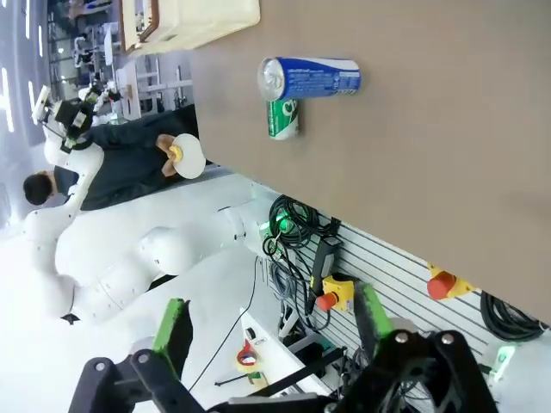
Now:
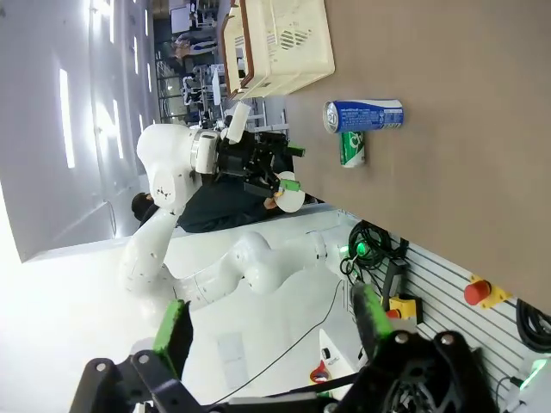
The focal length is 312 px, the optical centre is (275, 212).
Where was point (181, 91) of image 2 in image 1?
[72, 53]
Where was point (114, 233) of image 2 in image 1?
[10, 218]
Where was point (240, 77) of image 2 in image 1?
[138, 31]
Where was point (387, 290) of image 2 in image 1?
[319, 270]
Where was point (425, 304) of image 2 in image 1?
[364, 284]
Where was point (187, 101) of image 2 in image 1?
[78, 63]
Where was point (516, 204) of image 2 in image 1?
[514, 203]
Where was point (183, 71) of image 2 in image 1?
[75, 32]
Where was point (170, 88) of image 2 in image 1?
[61, 50]
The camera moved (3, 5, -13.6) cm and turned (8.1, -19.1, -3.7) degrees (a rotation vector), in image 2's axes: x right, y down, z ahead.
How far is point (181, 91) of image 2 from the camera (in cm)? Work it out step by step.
Match in image 1: (72, 53)
Lens distortion: too large to triangulate
Depth by eye ≈ 558.2 cm
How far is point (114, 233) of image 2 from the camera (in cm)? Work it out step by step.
Match in image 1: (10, 218)
Lens distortion: too large to triangulate
Depth by eye ≈ 376.9 cm
